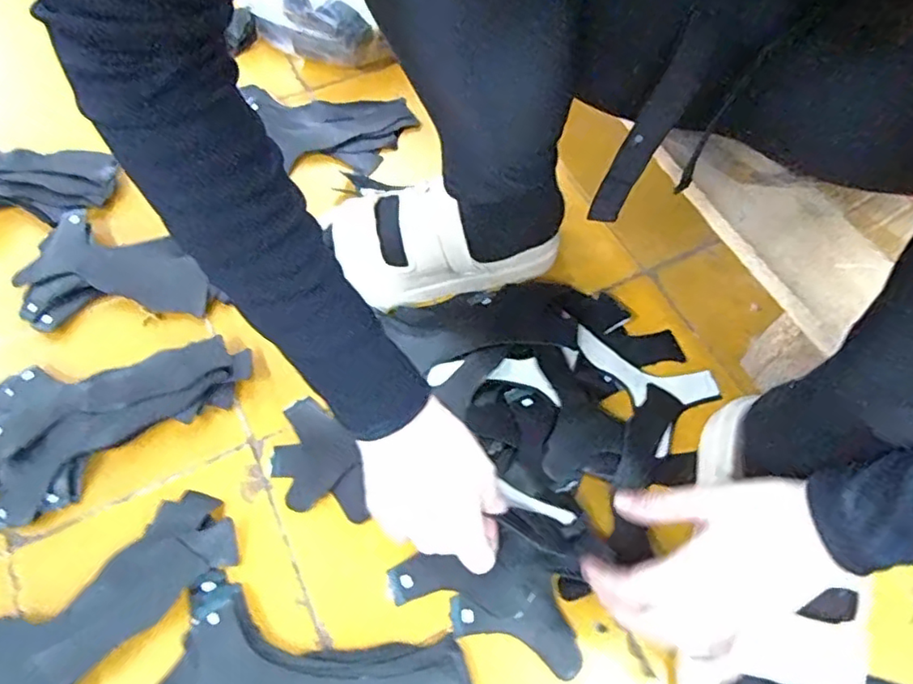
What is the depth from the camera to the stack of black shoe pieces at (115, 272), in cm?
58.6
